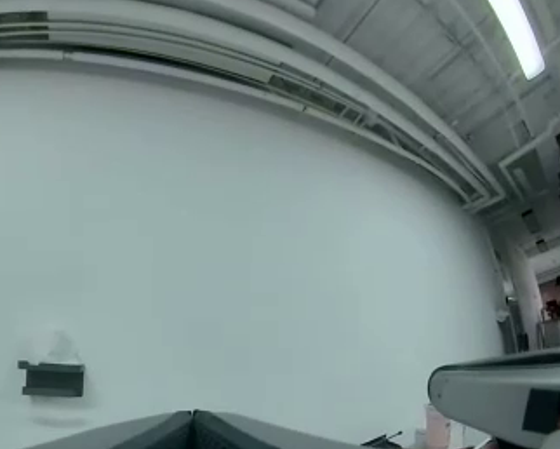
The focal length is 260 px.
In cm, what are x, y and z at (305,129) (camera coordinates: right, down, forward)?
(17.8, -61.9, 179.8)

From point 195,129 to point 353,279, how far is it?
1065 millimetres

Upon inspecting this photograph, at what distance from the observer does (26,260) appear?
22.05 inches

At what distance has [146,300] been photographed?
72.9cm

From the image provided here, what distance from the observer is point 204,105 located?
1.389 m

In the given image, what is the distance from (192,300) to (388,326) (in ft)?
3.471

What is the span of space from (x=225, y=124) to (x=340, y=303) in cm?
106.0

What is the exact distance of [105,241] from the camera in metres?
0.743

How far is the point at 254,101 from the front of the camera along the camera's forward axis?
166.1cm

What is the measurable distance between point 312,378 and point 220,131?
122.0 cm

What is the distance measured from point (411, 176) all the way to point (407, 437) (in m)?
2.108

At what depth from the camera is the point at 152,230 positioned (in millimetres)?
861

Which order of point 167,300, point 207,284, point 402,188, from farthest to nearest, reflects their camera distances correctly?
point 402,188
point 207,284
point 167,300

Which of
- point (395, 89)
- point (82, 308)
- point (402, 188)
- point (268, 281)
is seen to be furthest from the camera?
point (402, 188)

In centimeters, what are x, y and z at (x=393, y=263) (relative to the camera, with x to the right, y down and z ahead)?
(69.5, 21.3, 162.7)

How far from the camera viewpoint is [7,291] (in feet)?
1.579

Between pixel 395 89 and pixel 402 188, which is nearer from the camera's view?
pixel 395 89

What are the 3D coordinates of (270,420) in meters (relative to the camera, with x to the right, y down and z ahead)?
(0.008, 0.665, 0.763)

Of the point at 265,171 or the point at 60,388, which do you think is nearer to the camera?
the point at 60,388

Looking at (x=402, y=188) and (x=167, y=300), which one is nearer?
(x=167, y=300)

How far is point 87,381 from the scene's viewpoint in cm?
50.6

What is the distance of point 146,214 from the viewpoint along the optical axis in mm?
880

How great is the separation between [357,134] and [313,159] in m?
0.807
